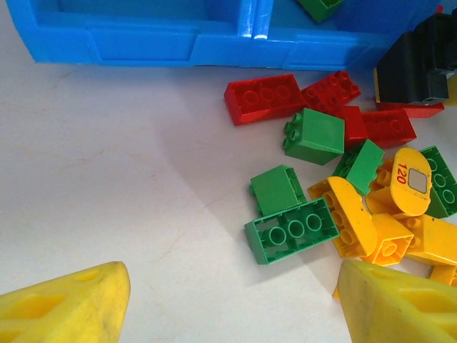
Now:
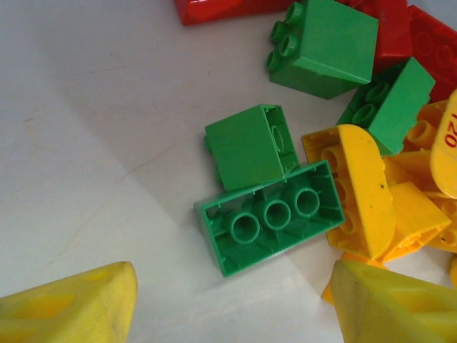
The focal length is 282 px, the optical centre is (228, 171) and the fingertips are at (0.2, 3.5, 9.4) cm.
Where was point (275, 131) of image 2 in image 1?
[291, 181]
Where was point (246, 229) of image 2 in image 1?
[278, 237]
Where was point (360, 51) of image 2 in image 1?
[336, 135]
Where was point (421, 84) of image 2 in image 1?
[375, 152]
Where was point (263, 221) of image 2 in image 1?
[287, 232]
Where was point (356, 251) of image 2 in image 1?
[353, 255]
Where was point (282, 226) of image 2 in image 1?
[299, 236]
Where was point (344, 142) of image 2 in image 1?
[332, 186]
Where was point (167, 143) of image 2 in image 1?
[227, 190]
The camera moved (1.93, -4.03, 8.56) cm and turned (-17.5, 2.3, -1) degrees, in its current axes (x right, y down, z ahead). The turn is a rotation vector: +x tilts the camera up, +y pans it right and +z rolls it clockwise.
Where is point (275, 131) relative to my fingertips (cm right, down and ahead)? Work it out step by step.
Same point in image 1: (291, 181)
Lens distortion: small
With the camera's turn undone = (291, 181) rotated by (17.5, -2.3, 1) degrees = (282, 94)
Disparity in y = 94 - 131 = -37 px
Pixels from centre = 94 - 171 = -77 px
Depth = (focal length × move down - pixels from centre × move ahead) / disparity = (282 × (-4.03) - (-77) × 8.56) / (-37) = (-1136.46 - (-659.12)) / (-37) = -477.34 / (-37) = 12.9 cm
Right of the camera = (x - centre x) × depth / focal length = (275 - 228) × 12.9 / 282 = 2.2 cm
Down from the camera = (y - centre y) × depth / focal length = (131 - 171) × 12.9 / 282 = -1.8 cm
From the fingertips = (right, down, depth) - fingertips = (2.2, -1.8, 12.9) - (0.2, 3.5, 9.4) = (2.0, -5.3, 3.5) cm
Would the fingertips close on that exact spot? no
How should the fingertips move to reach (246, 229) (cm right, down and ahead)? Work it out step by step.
Same point in image 1: (278, 237)
Lens distortion: small
With the camera's turn undone = (278, 237) rotated by (17.5, -2.3, 1) degrees = (265, 150)
Disparity in y = 150 - 229 = -79 px
Pixels from centre = 150 - 171 = -21 px
Depth = (focal length × move down - pixels from centre × move ahead) / disparity = (282 × (-4.03) - (-21) × 8.56) / (-79) = (-1136.46 - (-179.76)) / (-79) = -956.7 / (-79) = 12.1 cm
Right of the camera = (x - centre x) × depth / focal length = (246 - 228) × 12.1 / 282 = 0.8 cm
Down from the camera = (y - centre y) × depth / focal length = (229 - 171) × 12.1 / 282 = 2.5 cm
From the fingertips = (right, down, depth) - fingertips = (0.8, 2.5, 12.1) - (0.2, 3.5, 9.4) = (0.6, -1.0, 2.7) cm
Would the fingertips close on that exact spot? no
